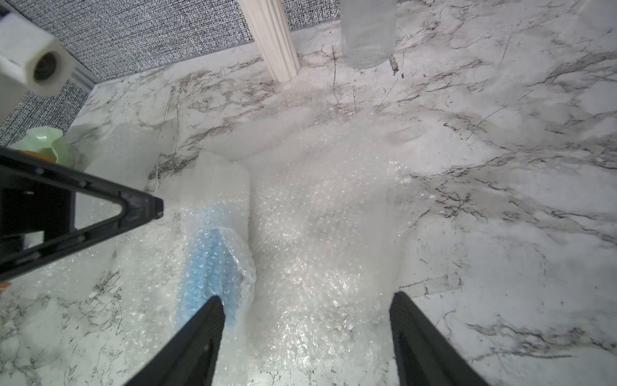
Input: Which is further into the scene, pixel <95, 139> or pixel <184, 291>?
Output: pixel <95, 139>
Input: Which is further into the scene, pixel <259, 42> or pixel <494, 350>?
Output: pixel <259, 42>
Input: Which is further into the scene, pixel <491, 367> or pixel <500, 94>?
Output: pixel <500, 94>
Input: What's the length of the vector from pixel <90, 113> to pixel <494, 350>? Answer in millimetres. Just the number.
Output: 922
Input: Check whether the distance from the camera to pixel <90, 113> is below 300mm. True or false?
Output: false
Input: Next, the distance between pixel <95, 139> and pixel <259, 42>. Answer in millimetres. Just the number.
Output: 495
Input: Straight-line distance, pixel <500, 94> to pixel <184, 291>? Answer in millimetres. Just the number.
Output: 454
